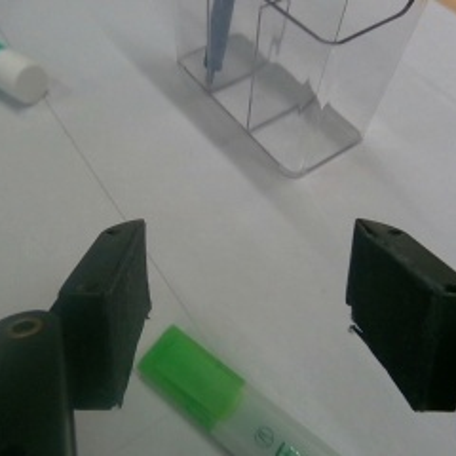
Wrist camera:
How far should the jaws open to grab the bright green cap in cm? 2.3 cm
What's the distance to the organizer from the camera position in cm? 18.0 cm
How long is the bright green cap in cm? 4.1 cm
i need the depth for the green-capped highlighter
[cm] 15.6 cm
